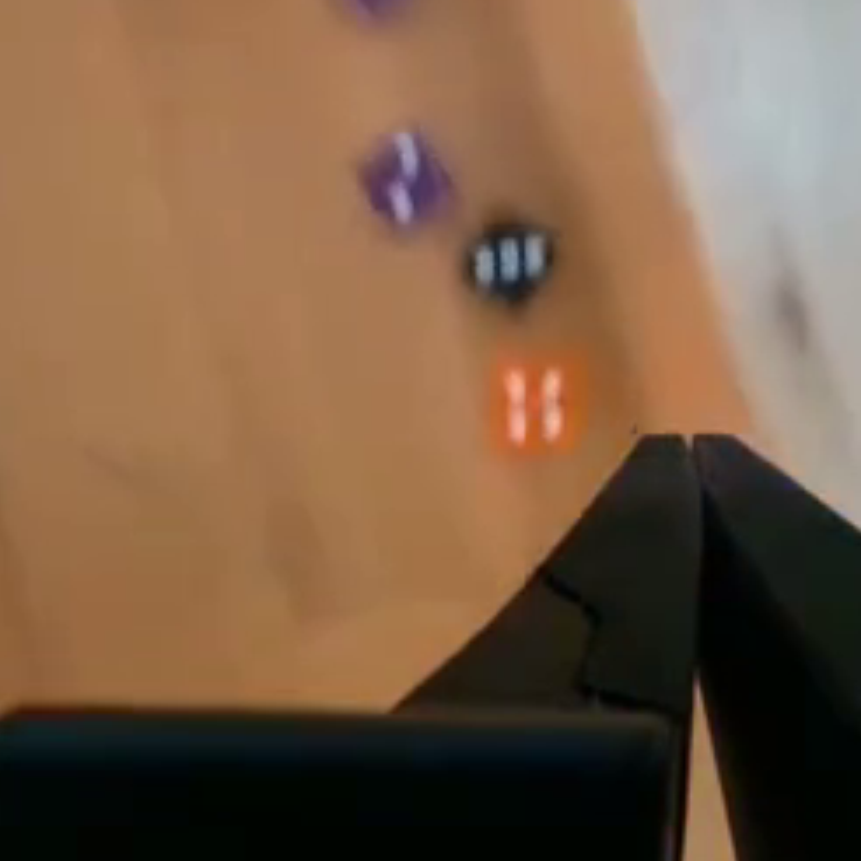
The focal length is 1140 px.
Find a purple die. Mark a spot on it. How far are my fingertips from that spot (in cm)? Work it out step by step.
Where the fingertips would meet: at (693, 476), depth ≈ 10.9 cm
Purple die: at (407, 176), depth ≈ 20.7 cm
Ahead = object depth − fingertip depth = 20.7 − 10.9 = 9.8 cm
Right of the fingertips ≈ -4.2 cm
Down from the fingertips ≈ -3.8 cm
Distance = √(ahead² + right² + down²) = √(9.8² + (-4.2)² + (-3.8)²) = 11.3 cm
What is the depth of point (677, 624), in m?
0.068
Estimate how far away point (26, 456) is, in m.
0.202
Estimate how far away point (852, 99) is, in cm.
21.2
